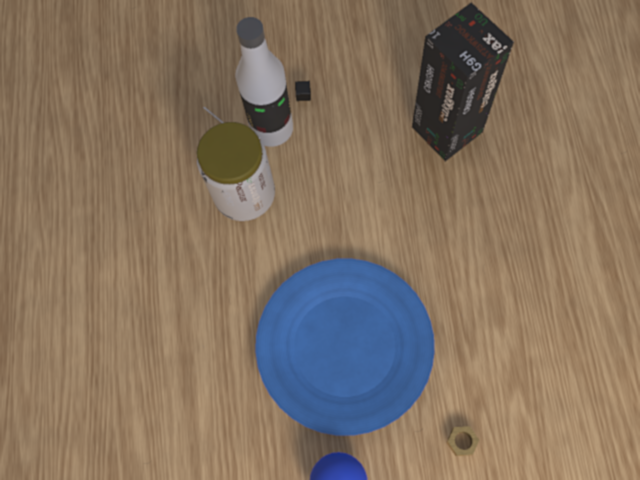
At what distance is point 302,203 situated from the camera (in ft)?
3.29

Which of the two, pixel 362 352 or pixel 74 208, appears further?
pixel 74 208

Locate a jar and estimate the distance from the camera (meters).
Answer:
(236,170), 0.879 meters

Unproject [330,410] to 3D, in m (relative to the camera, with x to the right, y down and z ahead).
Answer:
(0.013, 0.206, 0.901)

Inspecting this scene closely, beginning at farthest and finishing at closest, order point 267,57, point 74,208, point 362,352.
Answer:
point 74,208 → point 362,352 → point 267,57

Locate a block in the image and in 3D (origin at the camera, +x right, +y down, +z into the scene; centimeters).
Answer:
(303, 90), at (-2.3, -20.7, 103.7)

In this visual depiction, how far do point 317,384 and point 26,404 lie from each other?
0.36 meters

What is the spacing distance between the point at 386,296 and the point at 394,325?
0.04 m

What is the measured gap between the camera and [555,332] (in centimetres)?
93.1

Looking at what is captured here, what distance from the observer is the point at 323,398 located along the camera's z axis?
0.91 m

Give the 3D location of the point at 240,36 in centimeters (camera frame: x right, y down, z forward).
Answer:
(-8.8, -22.4, 82.3)

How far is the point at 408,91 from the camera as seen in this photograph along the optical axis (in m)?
1.05

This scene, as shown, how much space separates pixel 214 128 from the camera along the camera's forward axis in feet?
2.95

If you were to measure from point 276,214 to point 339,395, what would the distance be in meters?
0.25

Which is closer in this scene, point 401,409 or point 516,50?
point 401,409

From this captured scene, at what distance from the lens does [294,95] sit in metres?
1.06

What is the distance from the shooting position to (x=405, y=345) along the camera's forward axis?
0.93 m

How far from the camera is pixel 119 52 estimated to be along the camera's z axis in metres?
1.10

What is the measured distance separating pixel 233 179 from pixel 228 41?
0.31 metres
